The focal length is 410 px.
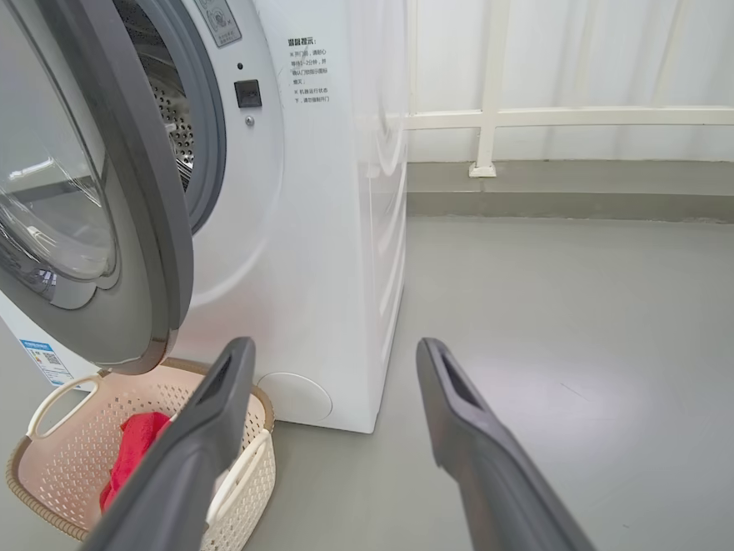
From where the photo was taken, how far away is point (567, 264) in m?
0.930

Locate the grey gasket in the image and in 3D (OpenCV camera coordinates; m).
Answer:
[207, 132], at (-0.148, -0.133, 0.367)

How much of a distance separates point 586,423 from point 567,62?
0.891 meters

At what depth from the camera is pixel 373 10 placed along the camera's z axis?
1.167 ft

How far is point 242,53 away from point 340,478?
493mm

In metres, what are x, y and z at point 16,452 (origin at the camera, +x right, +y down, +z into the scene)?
(-0.410, 0.208, 0.422)

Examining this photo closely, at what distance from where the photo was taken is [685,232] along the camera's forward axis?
101.5cm

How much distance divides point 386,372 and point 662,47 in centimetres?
103.0

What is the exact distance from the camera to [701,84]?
1.068 m

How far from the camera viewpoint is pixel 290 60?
30.9cm

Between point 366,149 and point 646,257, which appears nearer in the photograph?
point 366,149

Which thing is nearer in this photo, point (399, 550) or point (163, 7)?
point (163, 7)

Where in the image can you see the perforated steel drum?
(169, 117)

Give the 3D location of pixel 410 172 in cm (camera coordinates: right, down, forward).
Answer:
(12.1, -30.1, 121.2)

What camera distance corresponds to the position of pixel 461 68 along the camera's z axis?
3.538 ft

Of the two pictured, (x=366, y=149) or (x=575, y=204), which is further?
(x=575, y=204)

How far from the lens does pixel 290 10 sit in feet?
0.952

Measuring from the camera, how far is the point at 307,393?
519 mm

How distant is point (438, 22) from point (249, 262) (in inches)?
35.77
